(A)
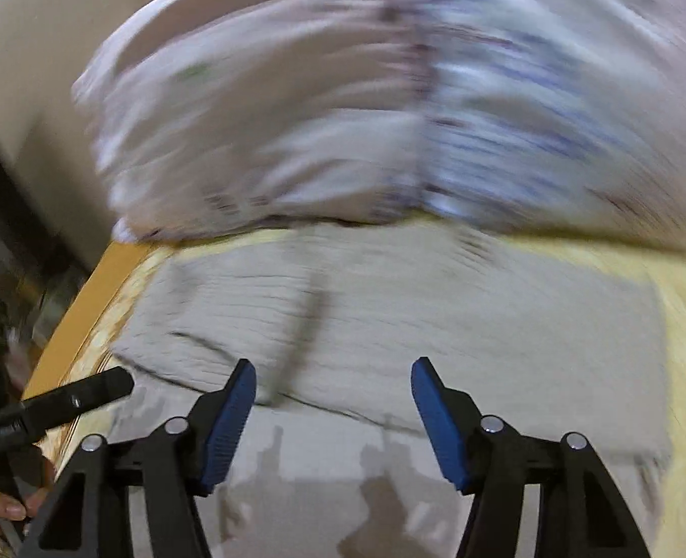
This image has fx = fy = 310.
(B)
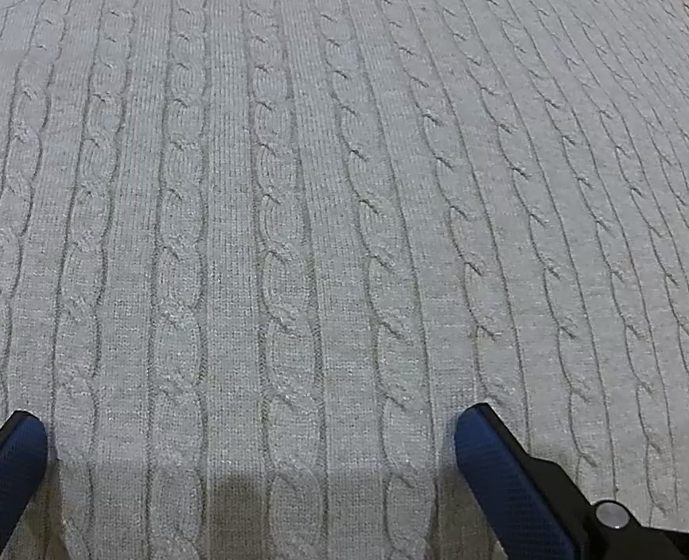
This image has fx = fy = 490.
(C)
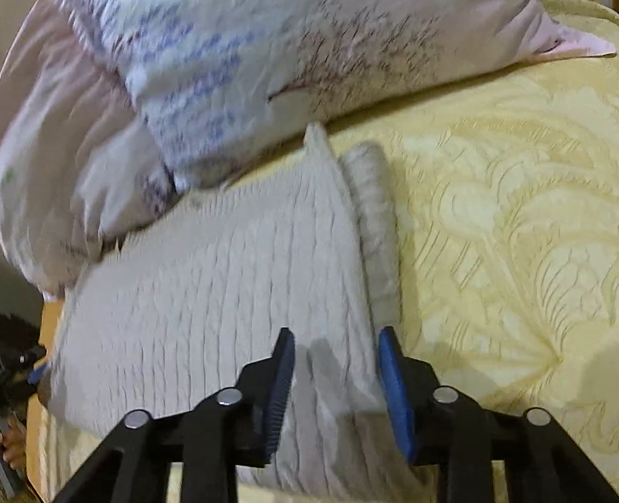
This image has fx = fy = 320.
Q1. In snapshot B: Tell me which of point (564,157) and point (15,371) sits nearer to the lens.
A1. point (15,371)

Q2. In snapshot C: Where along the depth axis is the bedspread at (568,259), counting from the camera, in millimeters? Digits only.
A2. 116

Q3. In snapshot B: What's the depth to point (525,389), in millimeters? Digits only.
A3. 121

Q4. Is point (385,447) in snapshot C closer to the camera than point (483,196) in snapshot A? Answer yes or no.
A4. Yes.

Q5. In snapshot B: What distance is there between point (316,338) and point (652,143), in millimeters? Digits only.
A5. 169

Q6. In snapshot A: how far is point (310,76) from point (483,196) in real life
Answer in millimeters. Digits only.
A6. 183

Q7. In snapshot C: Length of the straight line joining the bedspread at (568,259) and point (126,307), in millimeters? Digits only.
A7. 357

